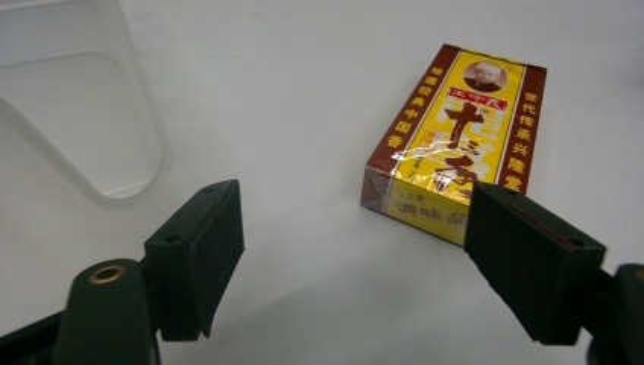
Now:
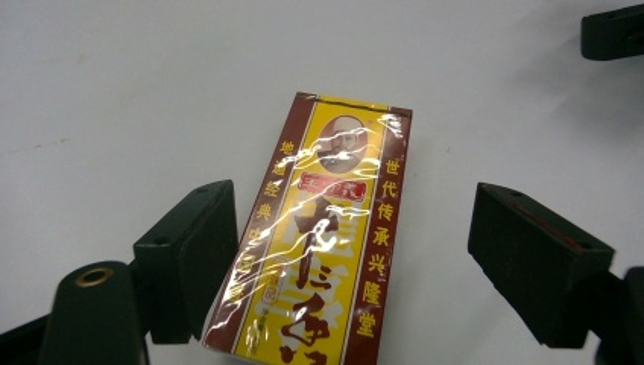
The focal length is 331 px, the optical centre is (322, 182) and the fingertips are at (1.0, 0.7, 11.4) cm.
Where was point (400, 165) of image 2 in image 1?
[537, 96]
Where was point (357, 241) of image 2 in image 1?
[502, 132]
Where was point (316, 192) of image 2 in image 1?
[463, 99]
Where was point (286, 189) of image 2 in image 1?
[437, 93]
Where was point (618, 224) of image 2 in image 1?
out of view
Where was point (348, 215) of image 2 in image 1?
[492, 116]
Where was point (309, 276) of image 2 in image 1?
[459, 144]
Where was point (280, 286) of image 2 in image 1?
[433, 145]
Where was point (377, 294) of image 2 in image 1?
[521, 167]
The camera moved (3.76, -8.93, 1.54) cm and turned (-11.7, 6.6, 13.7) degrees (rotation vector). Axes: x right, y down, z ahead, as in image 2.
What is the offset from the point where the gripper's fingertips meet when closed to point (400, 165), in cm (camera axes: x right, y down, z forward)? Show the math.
Same point in image 1: (537, 96)
Lens distortion: small
Without the rotation = (537, 96) rotated by (11.7, -6.6, -13.7) degrees = (469, -20)
Disparity in y = -20 - 165 = -185 px
Pixels from centre = -20 - 182 = -202 px
Depth = (focal length * move down - pixels from centre * move ahead) / disparity = (331 * (-8.93) - (-202) * 1.54) / (-185) = (-2955.83 - (-311.08)) / (-185) = -2644.75 / (-185) = 14.3 cm
Right of the camera = (x - centre x) * depth / focal length = (400 - 322) * 14.3 / 331 = 3.4 cm
Down from the camera = (y - centre y) * depth / focal length = (165 - 182) * 14.3 / 331 = -0.7 cm
From the fingertips = (right, down, depth) - fingertips = (3.4, -0.7, 14.3) - (1.0, 0.7, 11.4) = (2.4, -1.4, 2.9) cm
Between the fingers? no
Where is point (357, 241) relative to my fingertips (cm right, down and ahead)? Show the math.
Same point in image 1: (502, 132)
Lens distortion: small
Without the rotation = (502, 132) rotated by (11.7, -6.6, -13.7) degrees = (440, 27)
Disparity in y = 27 - 241 = -214 px
Pixels from centre = 27 - 182 = -155 px
Depth = (focal length * move down - pixels from centre * move ahead) / disparity = (331 * (-8.93) - (-155) * 1.54) / (-214) = (-2955.83 - (-238.7)) / (-214) = -2717.13 / (-214) = 12.7 cm
Right of the camera = (x - centre x) * depth / focal length = (357 - 322) * 12.7 / 331 = 1.3 cm
Down from the camera = (y - centre y) * depth / focal length = (241 - 182) * 12.7 / 331 = 2.3 cm
From the fingertips = (right, down, depth) - fingertips = (1.3, 2.3, 12.7) - (1.0, 0.7, 11.4) = (0.3, 1.6, 1.3) cm
Between the fingers? no
